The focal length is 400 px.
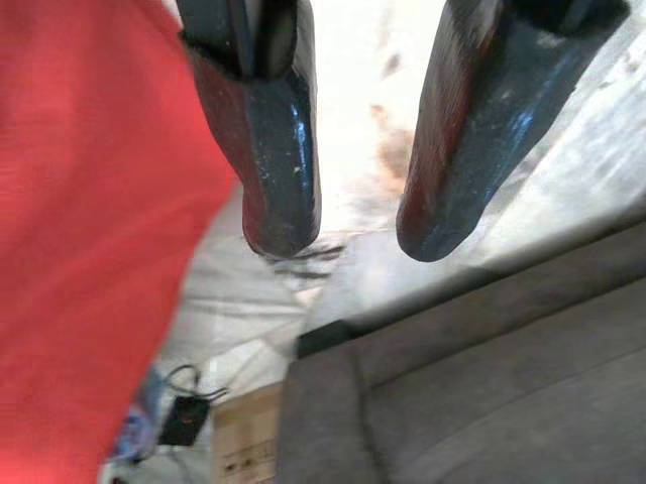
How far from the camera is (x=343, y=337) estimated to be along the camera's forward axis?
912 mm

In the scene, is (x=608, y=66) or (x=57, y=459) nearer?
(x=57, y=459)

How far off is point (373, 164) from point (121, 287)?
471 mm

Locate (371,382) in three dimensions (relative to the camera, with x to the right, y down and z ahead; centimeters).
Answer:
(9.2, 27.7, 80.2)

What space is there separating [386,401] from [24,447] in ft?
1.97

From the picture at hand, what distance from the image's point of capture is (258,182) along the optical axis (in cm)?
6.6

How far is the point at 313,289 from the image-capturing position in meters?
0.88

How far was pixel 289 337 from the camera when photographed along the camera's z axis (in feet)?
3.19

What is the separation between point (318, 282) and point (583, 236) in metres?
0.61

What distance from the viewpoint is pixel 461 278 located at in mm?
929

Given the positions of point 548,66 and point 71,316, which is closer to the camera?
point 548,66

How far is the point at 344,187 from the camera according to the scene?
0.73 metres

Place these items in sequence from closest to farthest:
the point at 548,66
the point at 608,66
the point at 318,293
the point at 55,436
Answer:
the point at 548,66 < the point at 55,436 < the point at 608,66 < the point at 318,293

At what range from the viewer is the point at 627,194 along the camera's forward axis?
842 mm

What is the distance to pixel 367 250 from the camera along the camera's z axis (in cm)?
83.3

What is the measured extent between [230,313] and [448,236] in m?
0.85

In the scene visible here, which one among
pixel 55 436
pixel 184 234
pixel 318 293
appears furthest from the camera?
pixel 318 293

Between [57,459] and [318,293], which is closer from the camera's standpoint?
[57,459]

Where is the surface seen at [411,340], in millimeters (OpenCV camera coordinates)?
(176, 197, 823)

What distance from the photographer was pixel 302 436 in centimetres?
79.2

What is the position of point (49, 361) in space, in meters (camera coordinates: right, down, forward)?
(-0.208, 0.088, 0.298)

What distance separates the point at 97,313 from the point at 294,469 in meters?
0.59

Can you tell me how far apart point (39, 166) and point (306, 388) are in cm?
67.2
